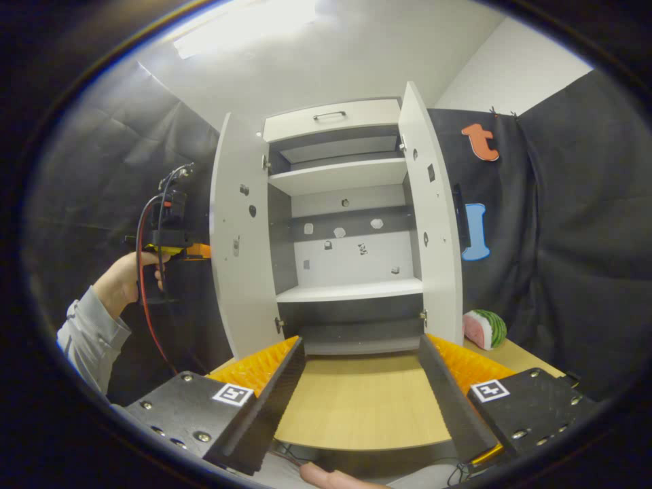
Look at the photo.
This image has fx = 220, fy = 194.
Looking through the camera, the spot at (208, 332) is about 86 cm away.
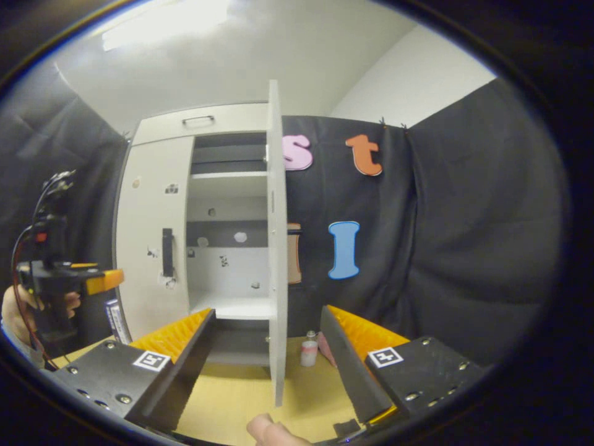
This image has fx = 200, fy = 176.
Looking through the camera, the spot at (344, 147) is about 98 cm away.
